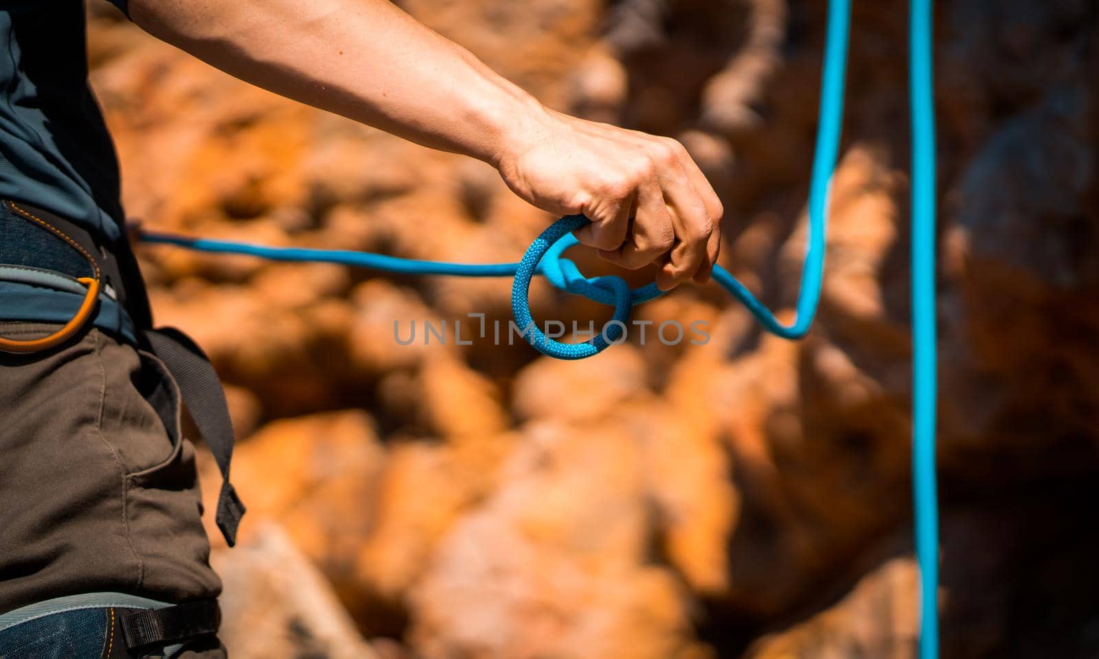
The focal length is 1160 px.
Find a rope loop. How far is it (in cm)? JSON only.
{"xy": [574, 285], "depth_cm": 64.0}
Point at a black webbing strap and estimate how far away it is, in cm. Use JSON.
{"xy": [202, 413], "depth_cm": 68.3}
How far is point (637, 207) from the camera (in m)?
0.56
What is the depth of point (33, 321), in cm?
55.7
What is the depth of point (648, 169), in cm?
54.6
